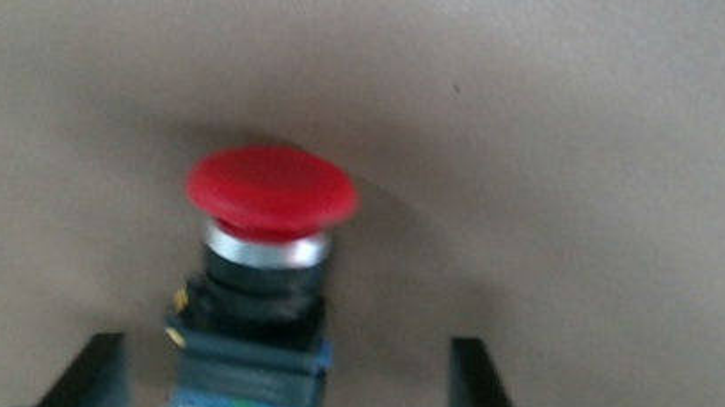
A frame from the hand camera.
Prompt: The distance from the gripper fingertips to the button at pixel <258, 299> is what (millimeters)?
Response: 20 mm

